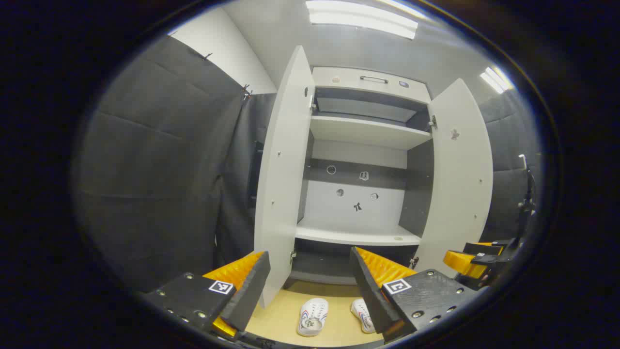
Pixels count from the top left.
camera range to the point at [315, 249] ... 29.5 inches
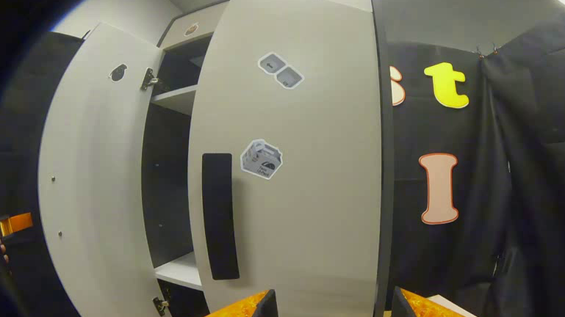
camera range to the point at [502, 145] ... 25.2 inches
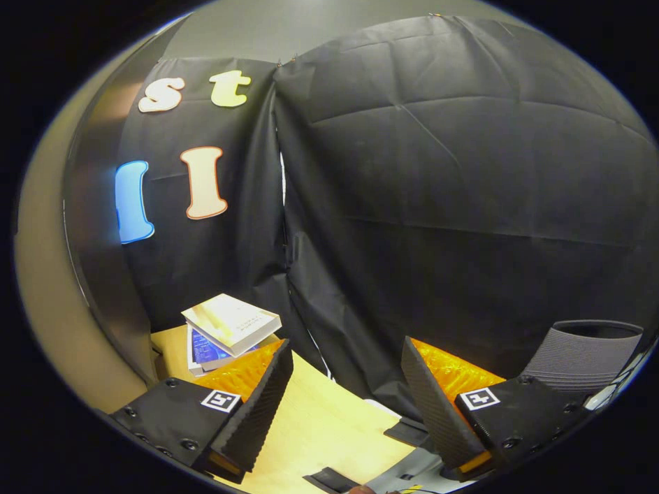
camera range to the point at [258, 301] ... 35.1 inches
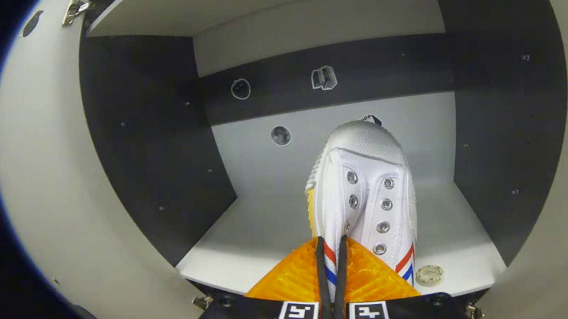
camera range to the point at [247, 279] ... 11.2 inches
